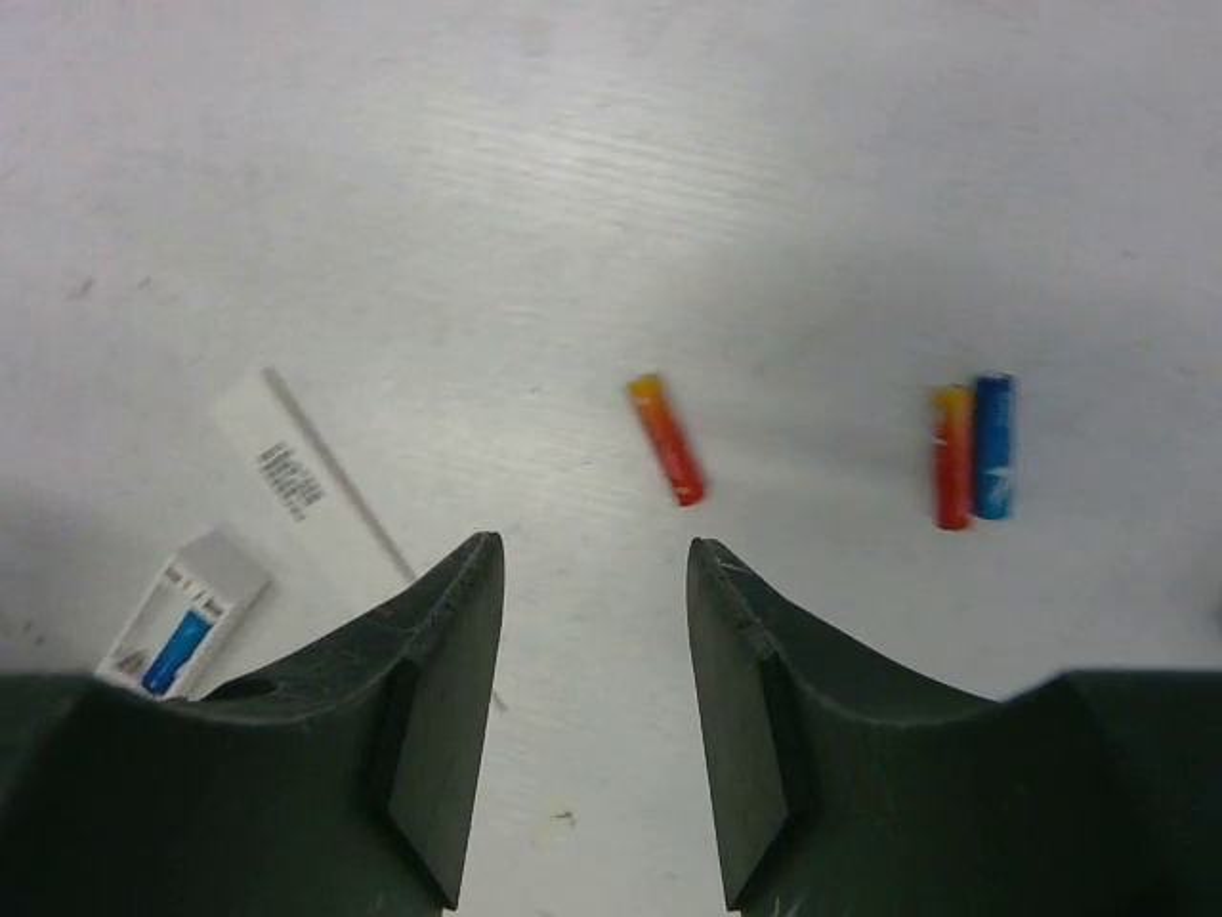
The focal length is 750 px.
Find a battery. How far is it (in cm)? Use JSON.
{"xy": [995, 386], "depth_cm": 21.3}
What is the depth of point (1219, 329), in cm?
20.7
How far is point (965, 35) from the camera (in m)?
0.20
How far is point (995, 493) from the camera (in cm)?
21.9
